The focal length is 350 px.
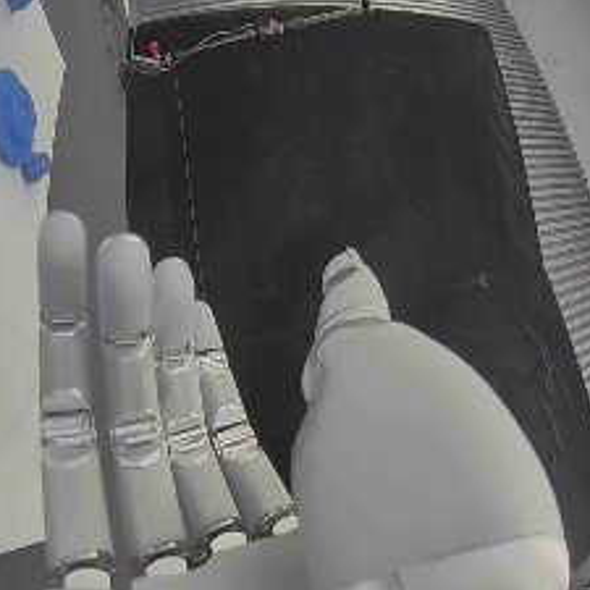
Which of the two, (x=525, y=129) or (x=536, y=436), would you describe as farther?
(x=525, y=129)

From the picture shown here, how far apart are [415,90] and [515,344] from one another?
0.776 meters

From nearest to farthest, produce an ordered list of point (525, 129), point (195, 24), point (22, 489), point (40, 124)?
1. point (22, 489)
2. point (40, 124)
3. point (195, 24)
4. point (525, 129)

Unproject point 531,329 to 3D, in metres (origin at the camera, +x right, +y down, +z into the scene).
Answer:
(0.835, 0.087, 1.081)

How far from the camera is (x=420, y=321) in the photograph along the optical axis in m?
0.988

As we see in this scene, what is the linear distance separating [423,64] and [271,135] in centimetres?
60.9

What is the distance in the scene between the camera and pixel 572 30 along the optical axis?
161.8 centimetres

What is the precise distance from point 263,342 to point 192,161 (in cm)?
43.8

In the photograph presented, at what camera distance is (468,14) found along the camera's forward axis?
1371mm

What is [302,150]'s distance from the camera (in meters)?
0.993

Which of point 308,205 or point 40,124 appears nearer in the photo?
point 40,124

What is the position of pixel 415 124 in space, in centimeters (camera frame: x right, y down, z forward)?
(39.3, -45.6, 108.3)

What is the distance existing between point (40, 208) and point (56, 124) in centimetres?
10.0

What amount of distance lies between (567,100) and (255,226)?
1.739m

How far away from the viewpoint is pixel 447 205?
1.077 metres

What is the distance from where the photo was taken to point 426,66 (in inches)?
43.85

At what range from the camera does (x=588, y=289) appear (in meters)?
1.186

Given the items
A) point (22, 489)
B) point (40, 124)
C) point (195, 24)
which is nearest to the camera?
point (22, 489)

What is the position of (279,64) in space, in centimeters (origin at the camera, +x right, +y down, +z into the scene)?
(-5.3, -56.6, 100.4)

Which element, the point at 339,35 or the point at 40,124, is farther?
the point at 339,35

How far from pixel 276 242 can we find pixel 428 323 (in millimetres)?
485

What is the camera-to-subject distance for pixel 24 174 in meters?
0.243

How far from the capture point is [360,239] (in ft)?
3.263
